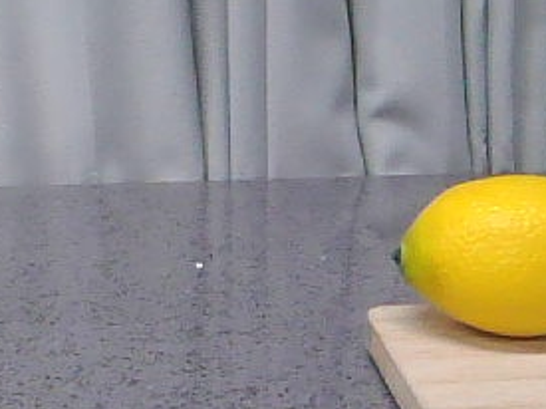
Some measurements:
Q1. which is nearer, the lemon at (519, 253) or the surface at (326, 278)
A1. lemon at (519, 253)

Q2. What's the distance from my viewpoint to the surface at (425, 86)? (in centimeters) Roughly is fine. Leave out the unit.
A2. 74

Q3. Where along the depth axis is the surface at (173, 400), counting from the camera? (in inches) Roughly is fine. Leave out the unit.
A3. 15

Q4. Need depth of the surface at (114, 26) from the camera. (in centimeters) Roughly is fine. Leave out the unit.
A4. 70

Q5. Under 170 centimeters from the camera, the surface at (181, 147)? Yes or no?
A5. Yes

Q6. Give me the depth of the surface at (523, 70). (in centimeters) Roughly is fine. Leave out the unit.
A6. 75

